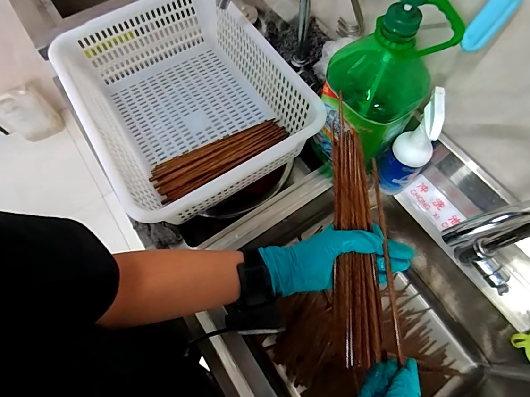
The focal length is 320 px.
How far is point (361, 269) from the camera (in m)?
0.395
